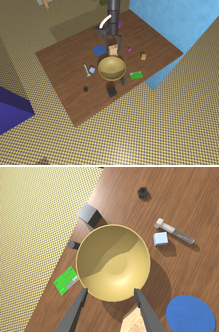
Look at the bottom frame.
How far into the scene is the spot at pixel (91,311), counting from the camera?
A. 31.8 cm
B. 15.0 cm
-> A.
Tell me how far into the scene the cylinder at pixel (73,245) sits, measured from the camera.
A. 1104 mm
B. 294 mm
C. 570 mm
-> B.
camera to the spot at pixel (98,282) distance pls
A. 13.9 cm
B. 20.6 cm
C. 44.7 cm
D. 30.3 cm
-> D.
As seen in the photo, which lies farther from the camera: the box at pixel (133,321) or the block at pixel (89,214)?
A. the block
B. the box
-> A.
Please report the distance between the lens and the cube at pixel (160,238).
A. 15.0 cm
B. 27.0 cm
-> B.
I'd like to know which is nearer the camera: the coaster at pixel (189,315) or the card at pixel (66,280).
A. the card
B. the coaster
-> B.
